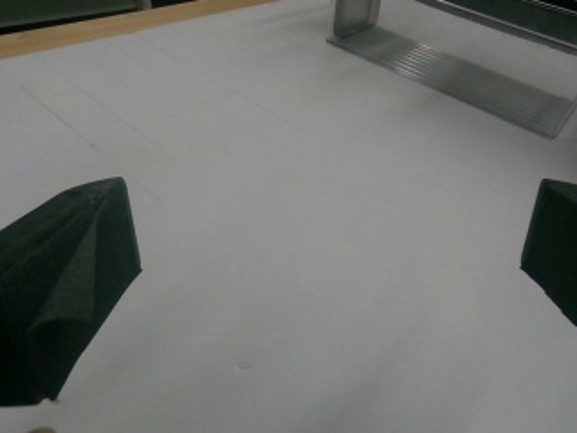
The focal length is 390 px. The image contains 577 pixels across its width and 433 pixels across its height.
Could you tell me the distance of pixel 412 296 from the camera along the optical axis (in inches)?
10.21

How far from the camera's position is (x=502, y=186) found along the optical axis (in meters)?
0.348

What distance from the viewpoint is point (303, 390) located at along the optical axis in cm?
21.2

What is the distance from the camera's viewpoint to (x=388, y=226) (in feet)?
0.996

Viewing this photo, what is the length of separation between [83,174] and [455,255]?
0.290 meters

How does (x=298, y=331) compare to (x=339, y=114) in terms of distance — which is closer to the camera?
(x=298, y=331)

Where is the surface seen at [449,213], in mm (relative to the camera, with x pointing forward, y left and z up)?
(318, -135, 2)

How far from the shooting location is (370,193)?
328 millimetres

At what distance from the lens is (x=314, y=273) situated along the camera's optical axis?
267mm

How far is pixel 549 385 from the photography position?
222mm

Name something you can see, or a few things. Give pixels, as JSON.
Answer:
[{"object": "tray", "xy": [480, 69]}]

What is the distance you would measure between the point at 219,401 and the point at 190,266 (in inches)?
3.59

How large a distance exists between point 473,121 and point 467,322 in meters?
0.266

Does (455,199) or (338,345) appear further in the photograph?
(455,199)

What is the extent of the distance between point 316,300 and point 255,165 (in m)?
0.141

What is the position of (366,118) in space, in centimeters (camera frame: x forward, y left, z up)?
(41.1, -8.3, 10.4)

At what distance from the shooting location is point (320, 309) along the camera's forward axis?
248 millimetres
